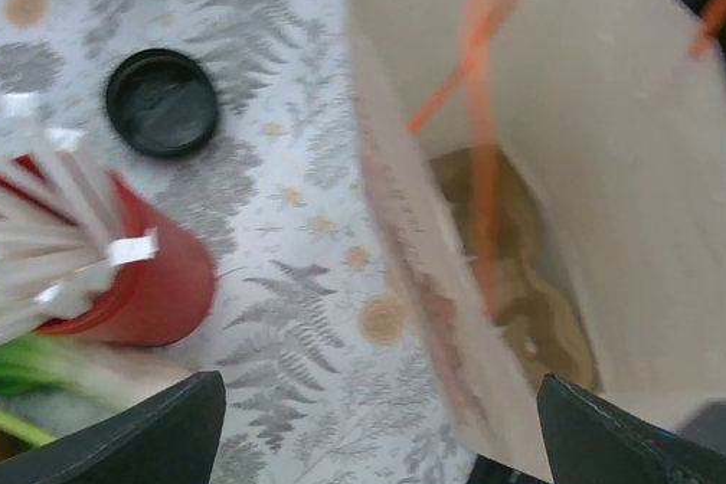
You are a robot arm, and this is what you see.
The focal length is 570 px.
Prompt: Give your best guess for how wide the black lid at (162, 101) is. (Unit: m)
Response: 0.087

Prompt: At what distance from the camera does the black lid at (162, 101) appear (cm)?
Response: 47.2

